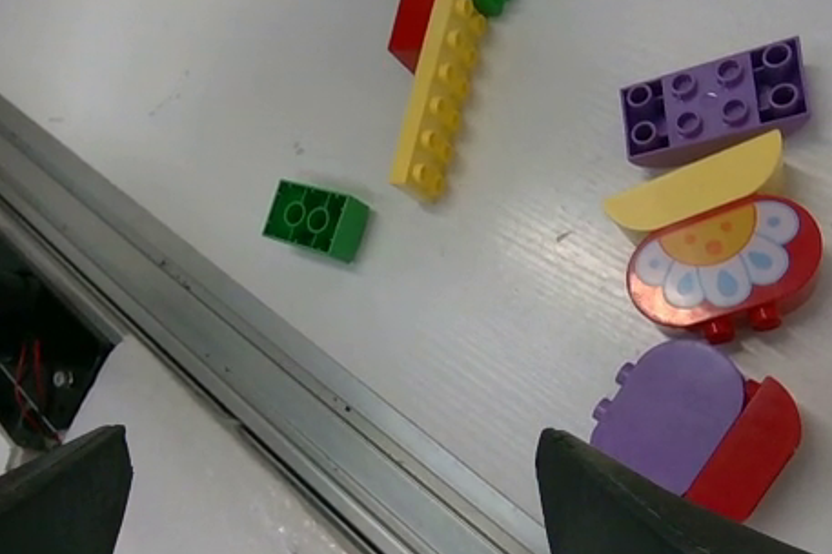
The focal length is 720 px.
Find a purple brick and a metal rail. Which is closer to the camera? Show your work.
Purple brick: at (676, 405), depth ≈ 25.1 cm
Metal rail: at (434, 523), depth ≈ 33.7 cm
Depths: 25.1 < 33.7
Answer: purple brick
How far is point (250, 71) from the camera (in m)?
0.43
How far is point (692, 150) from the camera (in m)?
0.28
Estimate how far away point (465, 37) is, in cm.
33.4
